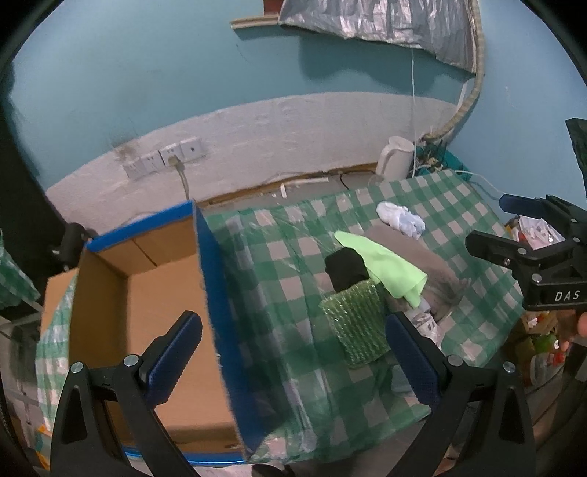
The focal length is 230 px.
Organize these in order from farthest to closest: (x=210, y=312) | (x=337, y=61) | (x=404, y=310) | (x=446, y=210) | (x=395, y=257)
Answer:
(x=337, y=61)
(x=446, y=210)
(x=395, y=257)
(x=404, y=310)
(x=210, y=312)

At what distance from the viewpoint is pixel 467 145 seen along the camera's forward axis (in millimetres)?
861

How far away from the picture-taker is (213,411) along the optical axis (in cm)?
22.3

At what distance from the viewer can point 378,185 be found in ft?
1.428

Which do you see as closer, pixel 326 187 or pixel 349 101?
pixel 349 101

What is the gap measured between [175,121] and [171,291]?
0.629 m

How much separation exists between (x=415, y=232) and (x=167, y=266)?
0.439 metres

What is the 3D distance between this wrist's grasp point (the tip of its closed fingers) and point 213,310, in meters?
0.112

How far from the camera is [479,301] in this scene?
0.967 feet

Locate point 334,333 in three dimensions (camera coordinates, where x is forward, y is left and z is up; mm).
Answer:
(287, -58, -118)

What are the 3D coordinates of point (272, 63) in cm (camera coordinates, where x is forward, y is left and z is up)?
(56.0, 6.5, 61.0)

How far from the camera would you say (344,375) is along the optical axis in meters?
0.248

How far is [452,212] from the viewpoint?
0.419 meters

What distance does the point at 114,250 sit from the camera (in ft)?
0.943

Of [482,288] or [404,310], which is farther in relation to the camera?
[482,288]

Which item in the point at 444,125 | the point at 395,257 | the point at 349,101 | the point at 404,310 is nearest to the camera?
the point at 404,310

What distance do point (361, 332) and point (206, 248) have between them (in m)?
0.229

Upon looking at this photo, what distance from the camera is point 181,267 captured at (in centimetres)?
35.3

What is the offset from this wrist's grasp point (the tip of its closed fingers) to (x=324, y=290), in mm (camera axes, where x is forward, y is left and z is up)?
(195, -48, -28)

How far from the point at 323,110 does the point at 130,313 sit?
0.889m

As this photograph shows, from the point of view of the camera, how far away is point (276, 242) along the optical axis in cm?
36.5

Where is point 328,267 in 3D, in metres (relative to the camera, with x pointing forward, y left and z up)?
(0.316, -0.051, -0.028)

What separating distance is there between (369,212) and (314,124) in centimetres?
57.7

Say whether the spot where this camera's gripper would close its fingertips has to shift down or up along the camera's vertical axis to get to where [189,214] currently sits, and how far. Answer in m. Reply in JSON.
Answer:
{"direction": "up", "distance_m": 0.081}

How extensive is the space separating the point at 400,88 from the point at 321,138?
0.442m

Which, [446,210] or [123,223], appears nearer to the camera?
[446,210]

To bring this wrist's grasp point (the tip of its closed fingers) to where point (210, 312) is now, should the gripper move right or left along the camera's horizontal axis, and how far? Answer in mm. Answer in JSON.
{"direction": "left", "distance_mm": 75}
